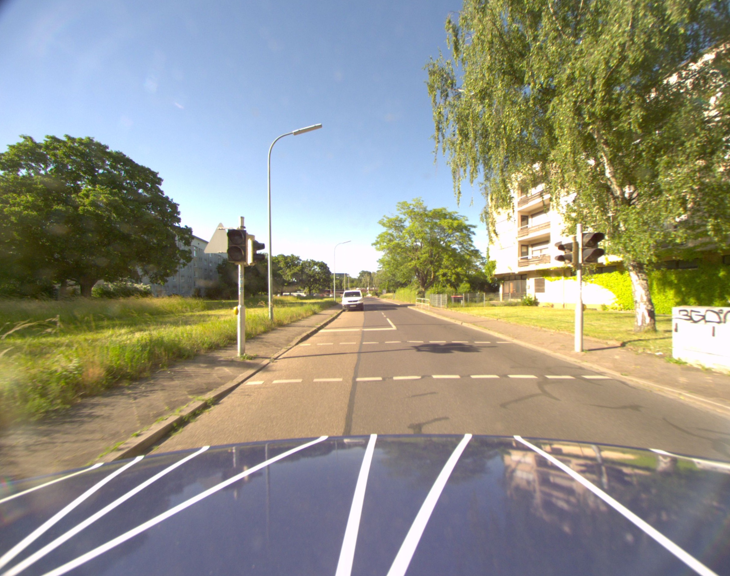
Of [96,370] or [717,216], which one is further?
[717,216]

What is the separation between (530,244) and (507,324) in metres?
16.4

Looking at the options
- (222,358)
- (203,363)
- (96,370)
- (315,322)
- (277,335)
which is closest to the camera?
(96,370)

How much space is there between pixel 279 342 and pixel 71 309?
10862 millimetres

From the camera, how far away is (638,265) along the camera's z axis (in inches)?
320

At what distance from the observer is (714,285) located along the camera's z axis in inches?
525

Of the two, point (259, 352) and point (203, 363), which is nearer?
point (203, 363)

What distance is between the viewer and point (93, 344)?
25.2ft

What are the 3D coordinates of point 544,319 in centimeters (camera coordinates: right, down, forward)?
(921, 164, 1395)

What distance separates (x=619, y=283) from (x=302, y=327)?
20.4 metres

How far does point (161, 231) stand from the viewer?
1062 inches

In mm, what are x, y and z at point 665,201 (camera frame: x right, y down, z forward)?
(6770, -1948, 6109)

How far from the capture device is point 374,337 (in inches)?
415

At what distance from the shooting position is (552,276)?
919 inches

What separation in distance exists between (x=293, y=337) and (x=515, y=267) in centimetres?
2338

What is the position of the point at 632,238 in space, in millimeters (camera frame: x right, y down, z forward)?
(7603, -1410, 7691)

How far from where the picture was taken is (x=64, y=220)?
21.7m

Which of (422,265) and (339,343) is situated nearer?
(339,343)

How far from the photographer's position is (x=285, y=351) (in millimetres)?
8286

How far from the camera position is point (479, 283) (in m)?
65.2

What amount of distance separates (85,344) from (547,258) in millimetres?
26983

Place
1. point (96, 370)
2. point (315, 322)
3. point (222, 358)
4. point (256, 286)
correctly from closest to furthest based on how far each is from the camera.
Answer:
point (96, 370) → point (222, 358) → point (315, 322) → point (256, 286)

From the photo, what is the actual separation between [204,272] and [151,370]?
84115 mm
